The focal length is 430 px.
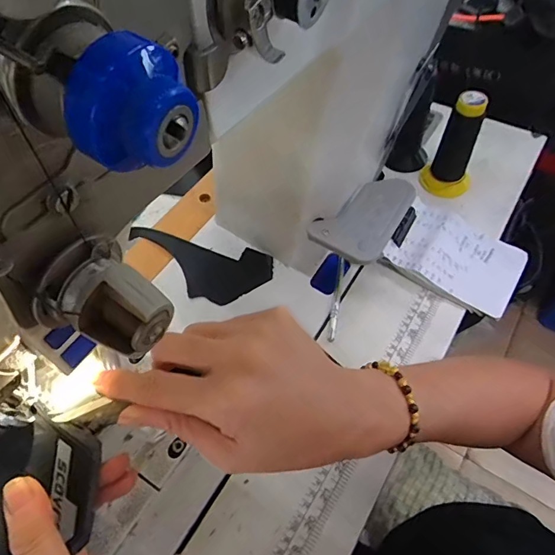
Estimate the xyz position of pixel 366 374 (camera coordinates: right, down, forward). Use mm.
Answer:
(51, 55, 245)

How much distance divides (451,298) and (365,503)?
9.15 inches

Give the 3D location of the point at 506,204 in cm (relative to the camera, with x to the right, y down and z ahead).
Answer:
(32.5, -10.4, 61.2)

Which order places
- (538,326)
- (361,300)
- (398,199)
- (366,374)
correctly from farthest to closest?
(538,326), (361,300), (398,199), (366,374)

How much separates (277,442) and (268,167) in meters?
0.27

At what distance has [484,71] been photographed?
27.01 inches

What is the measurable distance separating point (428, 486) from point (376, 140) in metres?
0.43

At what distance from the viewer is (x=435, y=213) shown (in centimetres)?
54.4

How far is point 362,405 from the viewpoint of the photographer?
224mm

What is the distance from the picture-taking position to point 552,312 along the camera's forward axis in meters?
1.30

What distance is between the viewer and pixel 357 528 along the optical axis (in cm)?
35.7

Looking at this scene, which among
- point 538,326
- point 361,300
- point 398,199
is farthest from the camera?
point 538,326

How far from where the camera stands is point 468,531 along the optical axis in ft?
1.65

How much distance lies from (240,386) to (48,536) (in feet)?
0.36

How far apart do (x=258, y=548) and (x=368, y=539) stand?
0.818 ft

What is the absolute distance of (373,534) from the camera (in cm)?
53.8

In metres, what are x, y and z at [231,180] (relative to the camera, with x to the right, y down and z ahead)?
(-0.047, -0.099, 0.441)

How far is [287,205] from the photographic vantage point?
428mm

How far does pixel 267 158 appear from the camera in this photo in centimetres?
38.7

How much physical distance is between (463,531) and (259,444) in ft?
1.44

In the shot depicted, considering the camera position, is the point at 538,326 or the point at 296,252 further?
the point at 538,326

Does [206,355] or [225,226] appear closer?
[206,355]

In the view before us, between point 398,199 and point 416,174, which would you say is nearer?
point 398,199
